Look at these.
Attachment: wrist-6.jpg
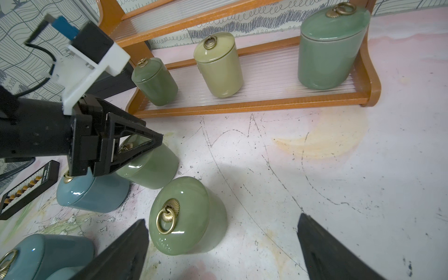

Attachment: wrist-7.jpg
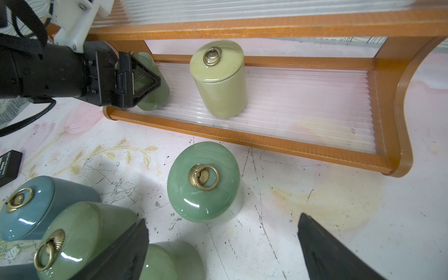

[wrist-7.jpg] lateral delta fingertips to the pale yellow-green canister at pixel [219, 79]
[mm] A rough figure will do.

It's 5 millimetres left.

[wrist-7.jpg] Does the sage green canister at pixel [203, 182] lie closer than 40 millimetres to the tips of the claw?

no

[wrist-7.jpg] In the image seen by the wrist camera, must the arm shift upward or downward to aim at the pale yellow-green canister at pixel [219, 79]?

Up.

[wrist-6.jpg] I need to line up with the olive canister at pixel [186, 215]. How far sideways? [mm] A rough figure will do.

37 millimetres left, more or less.

